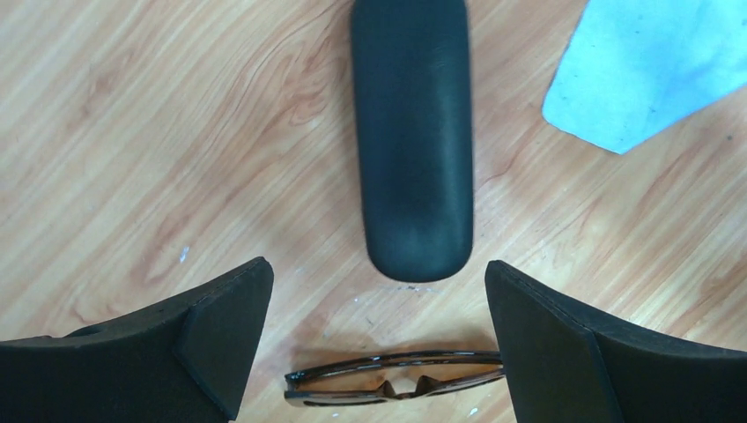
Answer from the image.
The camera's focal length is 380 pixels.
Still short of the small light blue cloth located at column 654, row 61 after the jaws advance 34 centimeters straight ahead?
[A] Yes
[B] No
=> [B] No
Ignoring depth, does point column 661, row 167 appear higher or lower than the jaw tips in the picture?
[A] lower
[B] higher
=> [B] higher
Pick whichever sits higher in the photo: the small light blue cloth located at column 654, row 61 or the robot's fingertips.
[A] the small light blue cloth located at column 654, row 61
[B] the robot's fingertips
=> [A] the small light blue cloth located at column 654, row 61
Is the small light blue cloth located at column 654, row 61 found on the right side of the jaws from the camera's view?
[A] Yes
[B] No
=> [A] Yes
